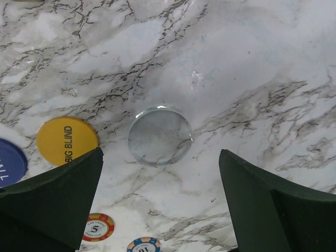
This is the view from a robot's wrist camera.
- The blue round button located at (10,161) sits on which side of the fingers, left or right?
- That's left.
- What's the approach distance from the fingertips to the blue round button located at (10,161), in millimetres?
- Looks like 6 mm.
